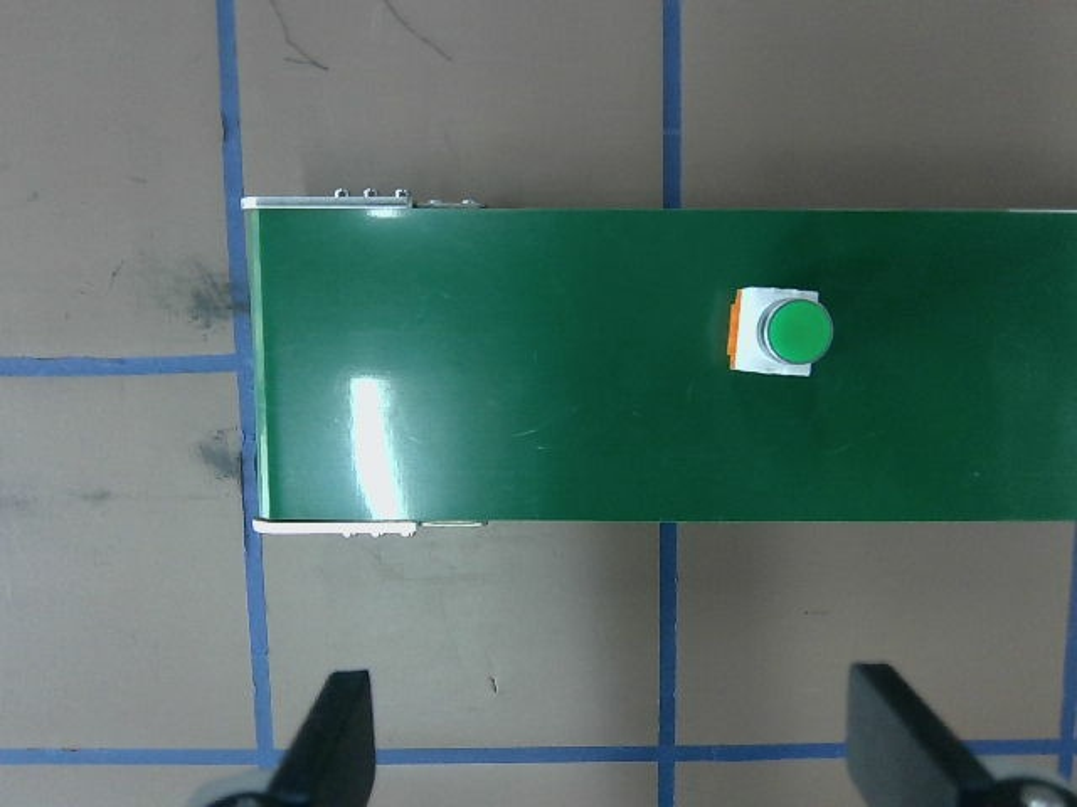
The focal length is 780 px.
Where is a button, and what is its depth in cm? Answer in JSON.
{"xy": [791, 328], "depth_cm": 33.4}
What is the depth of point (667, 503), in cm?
37.7
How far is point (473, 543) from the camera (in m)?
0.454
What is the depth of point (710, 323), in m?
0.370
